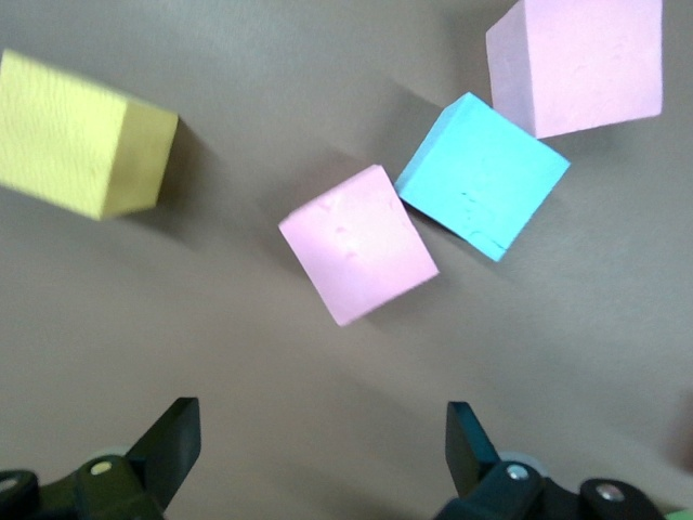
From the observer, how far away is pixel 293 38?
0.245 metres

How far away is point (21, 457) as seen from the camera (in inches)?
12.31

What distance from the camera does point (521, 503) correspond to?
3.66 inches

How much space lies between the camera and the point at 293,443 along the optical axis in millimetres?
307

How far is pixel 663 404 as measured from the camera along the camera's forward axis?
0.972 ft

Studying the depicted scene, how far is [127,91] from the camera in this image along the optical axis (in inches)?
9.95

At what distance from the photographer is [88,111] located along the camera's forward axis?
0.643 feet

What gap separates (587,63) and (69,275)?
12.85 inches

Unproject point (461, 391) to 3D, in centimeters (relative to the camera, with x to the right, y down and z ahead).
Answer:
(7.9, 9.0, 29.6)

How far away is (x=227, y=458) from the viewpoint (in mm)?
311

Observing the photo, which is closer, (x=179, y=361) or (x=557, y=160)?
(x=557, y=160)

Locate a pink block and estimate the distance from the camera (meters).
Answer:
(357, 244), 0.213 meters

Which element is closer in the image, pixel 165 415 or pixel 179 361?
pixel 165 415

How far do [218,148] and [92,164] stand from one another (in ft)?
0.250

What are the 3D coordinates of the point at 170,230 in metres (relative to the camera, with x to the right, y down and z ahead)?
(-0.117, -0.022, 0.272)

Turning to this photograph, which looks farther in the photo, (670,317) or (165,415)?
(670,317)

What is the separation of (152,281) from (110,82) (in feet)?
0.410

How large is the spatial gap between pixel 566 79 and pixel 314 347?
21.3cm
